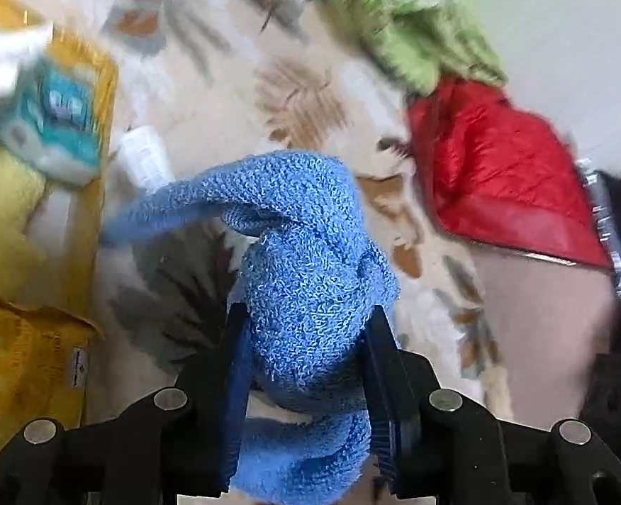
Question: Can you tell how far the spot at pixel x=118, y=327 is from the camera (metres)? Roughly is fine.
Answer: About 0.20 m.

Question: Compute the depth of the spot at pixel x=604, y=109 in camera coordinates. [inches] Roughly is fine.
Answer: Close to 26 in.

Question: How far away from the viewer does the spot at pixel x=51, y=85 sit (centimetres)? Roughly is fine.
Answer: Around 17 cm.

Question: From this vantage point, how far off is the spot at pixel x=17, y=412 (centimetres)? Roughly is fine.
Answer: About 10 cm from the camera.

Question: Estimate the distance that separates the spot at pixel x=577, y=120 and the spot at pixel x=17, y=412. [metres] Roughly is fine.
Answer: roughly 0.88 m

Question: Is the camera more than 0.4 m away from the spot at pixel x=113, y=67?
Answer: No

